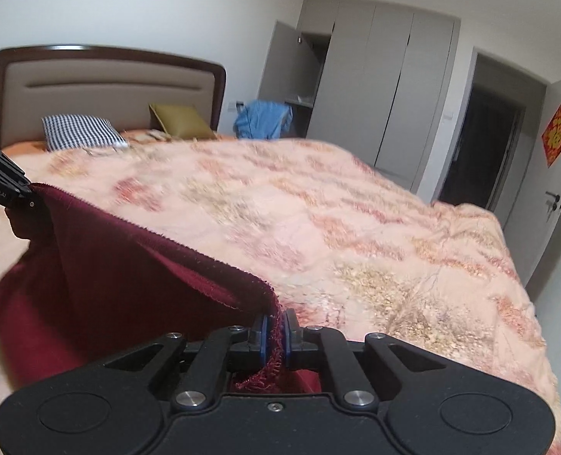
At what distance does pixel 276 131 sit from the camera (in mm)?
2695

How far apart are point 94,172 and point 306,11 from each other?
3232 mm

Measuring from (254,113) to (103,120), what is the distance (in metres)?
1.734

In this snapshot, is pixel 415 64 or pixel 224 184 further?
pixel 415 64

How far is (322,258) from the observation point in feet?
1.925

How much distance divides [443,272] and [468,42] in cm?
272.9

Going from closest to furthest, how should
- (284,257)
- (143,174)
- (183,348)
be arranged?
1. (183,348)
2. (284,257)
3. (143,174)

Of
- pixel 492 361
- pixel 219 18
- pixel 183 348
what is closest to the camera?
pixel 183 348

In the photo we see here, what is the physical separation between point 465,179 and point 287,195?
149.16 inches

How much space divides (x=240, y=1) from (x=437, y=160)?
2.433m

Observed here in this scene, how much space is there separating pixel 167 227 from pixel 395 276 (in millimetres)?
490

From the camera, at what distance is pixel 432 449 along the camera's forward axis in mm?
35

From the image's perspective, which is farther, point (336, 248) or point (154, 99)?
point (154, 99)

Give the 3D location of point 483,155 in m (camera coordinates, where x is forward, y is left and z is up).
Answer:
(3.339, -2.943, 1.098)

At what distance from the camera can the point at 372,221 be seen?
0.882m

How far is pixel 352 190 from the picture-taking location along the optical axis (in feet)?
3.909

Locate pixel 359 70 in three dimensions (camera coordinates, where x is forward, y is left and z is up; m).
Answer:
(2.598, -0.813, 1.650)

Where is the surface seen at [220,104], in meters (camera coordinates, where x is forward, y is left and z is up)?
(2.223, 0.498, 1.035)

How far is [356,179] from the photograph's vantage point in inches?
55.28

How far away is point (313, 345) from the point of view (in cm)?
9.5

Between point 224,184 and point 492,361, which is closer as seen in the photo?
point 492,361

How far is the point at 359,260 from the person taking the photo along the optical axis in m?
0.602

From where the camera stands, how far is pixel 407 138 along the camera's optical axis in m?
2.533
